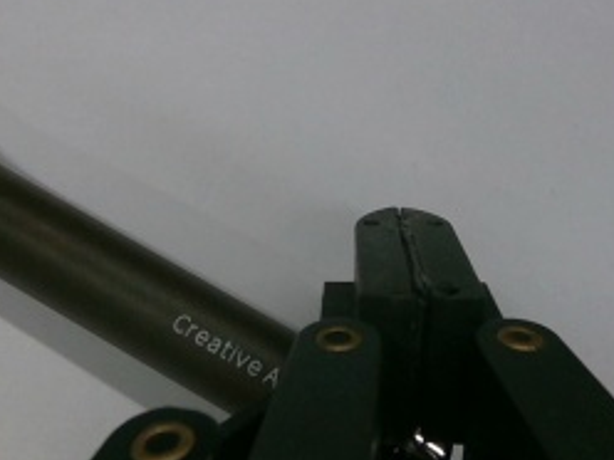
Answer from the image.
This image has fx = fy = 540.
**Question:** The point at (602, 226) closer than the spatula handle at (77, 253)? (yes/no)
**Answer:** no

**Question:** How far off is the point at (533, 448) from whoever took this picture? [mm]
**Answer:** 52 mm

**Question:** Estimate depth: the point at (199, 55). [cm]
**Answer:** 15.1 cm

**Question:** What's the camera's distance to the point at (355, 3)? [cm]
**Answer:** 17.0 cm

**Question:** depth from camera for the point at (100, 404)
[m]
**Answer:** 0.109 m

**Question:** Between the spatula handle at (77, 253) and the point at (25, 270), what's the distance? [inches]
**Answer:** 0.4 in

